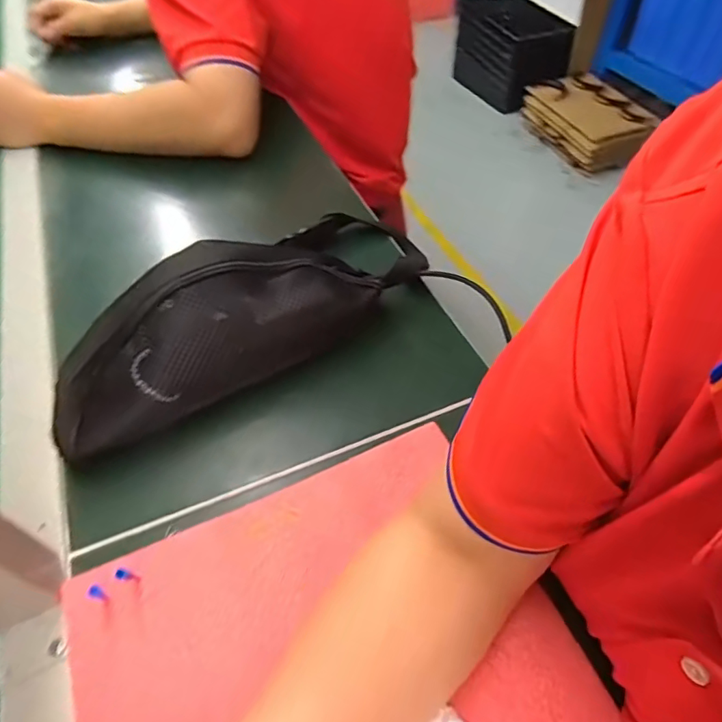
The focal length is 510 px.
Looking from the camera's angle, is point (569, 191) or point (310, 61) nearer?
point (310, 61)

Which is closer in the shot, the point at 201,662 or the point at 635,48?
the point at 201,662

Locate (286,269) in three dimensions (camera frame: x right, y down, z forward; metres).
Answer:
(-0.061, -0.076, 0.435)

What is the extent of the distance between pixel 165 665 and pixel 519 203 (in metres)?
2.068

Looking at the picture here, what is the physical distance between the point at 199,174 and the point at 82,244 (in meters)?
0.167

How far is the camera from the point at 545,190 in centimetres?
200.2

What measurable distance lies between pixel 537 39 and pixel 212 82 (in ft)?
6.641

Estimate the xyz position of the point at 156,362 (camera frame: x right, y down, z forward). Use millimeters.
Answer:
(-158, 1, 413)

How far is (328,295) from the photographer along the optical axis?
0.440 m

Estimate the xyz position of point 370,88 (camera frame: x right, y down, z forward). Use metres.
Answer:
(0.017, -0.422, 0.798)

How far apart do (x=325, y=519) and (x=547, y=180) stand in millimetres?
2004

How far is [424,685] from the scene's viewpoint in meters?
0.259

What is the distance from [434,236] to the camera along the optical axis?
1.740 metres

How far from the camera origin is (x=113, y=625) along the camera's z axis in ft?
1.057

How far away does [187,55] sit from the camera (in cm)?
61.2

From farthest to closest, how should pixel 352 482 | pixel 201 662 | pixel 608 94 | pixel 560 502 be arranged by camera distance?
1. pixel 608 94
2. pixel 352 482
3. pixel 201 662
4. pixel 560 502

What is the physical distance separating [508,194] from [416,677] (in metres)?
2.050

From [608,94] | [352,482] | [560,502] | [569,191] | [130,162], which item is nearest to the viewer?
[560,502]

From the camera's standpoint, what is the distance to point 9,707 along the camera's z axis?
0.305m

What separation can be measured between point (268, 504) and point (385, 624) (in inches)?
5.13

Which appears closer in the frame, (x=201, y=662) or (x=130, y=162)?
(x=201, y=662)

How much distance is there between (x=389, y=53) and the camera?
786mm

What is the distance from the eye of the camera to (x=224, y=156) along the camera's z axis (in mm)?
660
